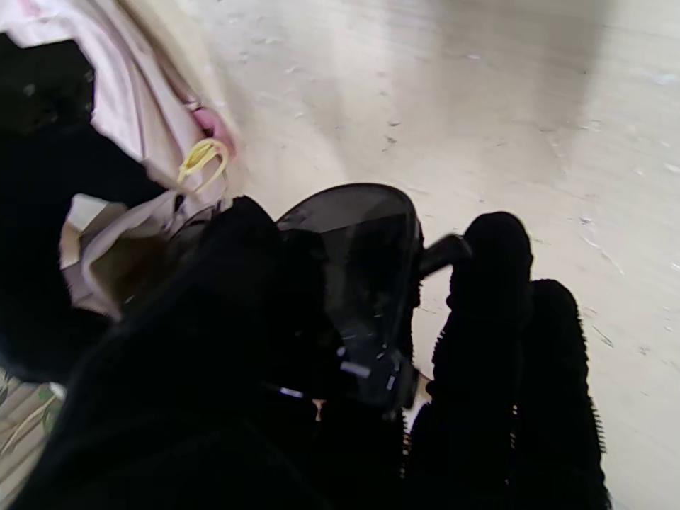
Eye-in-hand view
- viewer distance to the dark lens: 10.3 cm
